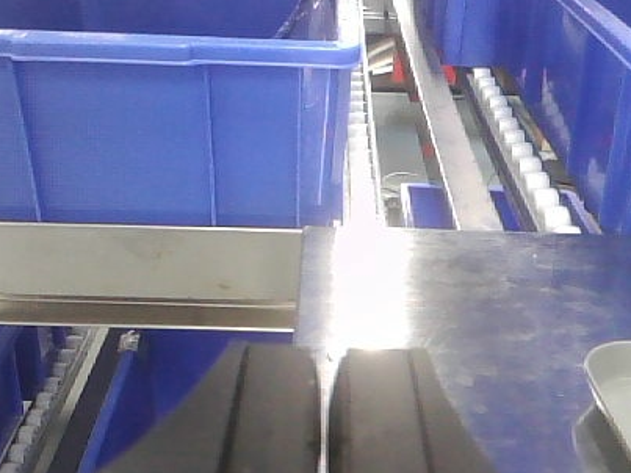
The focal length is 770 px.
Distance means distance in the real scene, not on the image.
(1) From point [349, 187], how far is point [107, 267]?
Solution: ~235 mm.
(2) If I drew a straight line from point [575, 224] to point [260, 456], how long would it be?
Solution: ~631 mm.
(3) Check which of point [260, 456] and point [107, 267] is farther from the camera.
Solution: Point [107, 267].
(4) Does the gap between the lens and point [575, 224] exceed 400 mm? Return a boolean.
Solution: True
(5) depth of point [540, 386]
Solution: ~398 mm.
(6) Can you tell me which is farther away, point [307, 179] or point [349, 187]?
Solution: Point [349, 187].
(7) What's the distance to point [243, 348] from the camera position?
Solution: ~117 mm.
